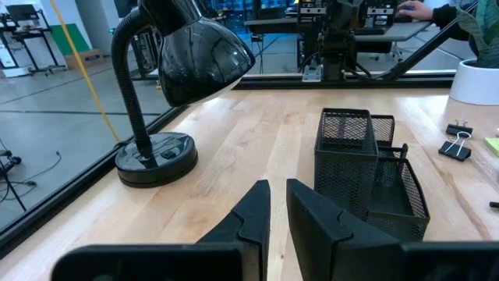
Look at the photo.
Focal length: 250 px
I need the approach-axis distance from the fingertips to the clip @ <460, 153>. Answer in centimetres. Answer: 23.7 centimeters.
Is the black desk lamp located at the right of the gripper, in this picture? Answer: Nope.
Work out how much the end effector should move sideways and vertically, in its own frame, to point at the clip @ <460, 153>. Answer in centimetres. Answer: 28.9 centimeters right, 8.1 centimeters down.
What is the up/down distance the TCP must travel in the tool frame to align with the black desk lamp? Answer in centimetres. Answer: 4.7 centimeters up.
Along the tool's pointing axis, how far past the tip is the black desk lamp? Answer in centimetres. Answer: 21.2 centimeters.
